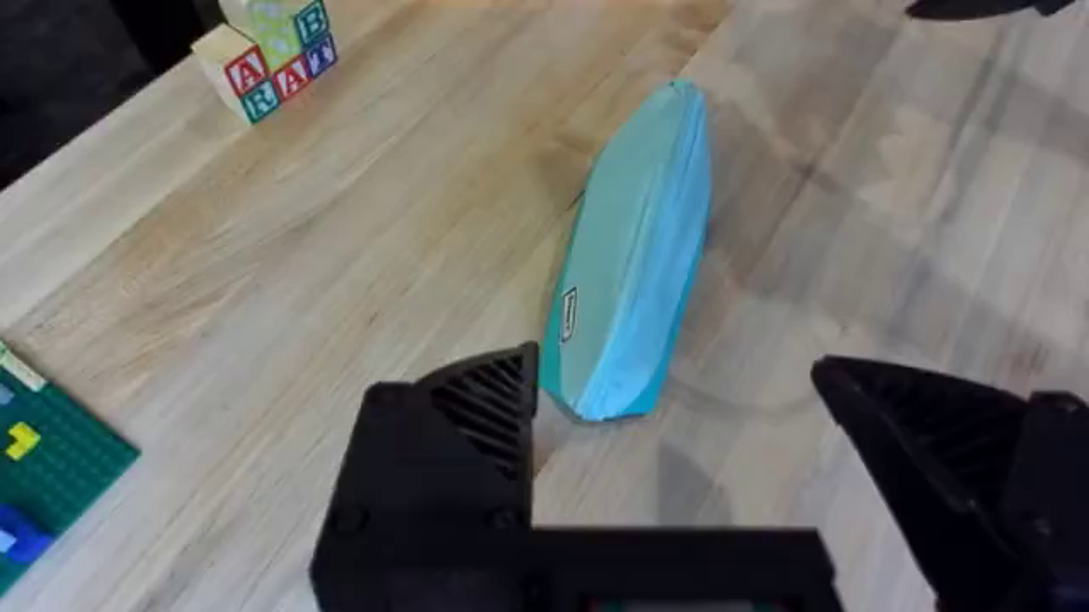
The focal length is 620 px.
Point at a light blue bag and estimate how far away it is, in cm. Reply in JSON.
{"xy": [637, 237], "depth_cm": 33.8}
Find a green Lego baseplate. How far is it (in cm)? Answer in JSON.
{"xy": [65, 458], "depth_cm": 35.2}
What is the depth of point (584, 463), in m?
0.38
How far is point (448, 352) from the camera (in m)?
0.40
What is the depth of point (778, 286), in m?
0.45
